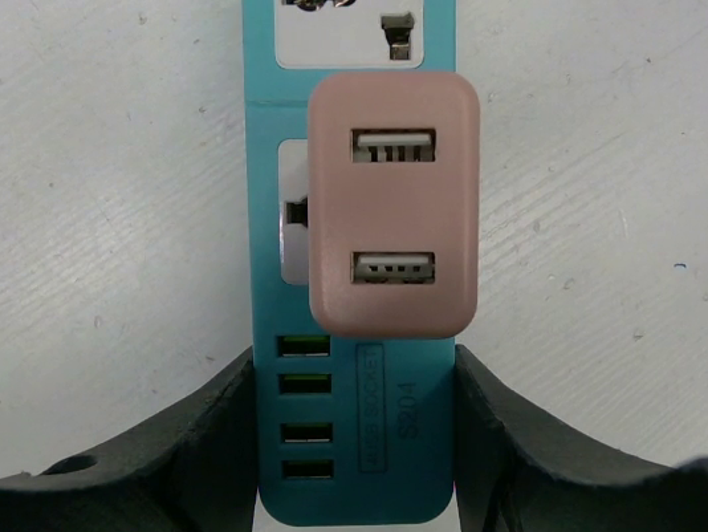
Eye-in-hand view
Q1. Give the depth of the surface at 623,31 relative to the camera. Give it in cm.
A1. 17.5cm

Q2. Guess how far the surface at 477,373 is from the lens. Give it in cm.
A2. 11.5cm

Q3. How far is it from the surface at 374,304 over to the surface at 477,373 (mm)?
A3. 48mm

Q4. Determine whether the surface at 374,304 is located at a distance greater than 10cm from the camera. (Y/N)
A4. N

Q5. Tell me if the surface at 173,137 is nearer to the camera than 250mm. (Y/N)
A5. Y

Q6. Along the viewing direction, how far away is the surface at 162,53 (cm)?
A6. 16.1cm

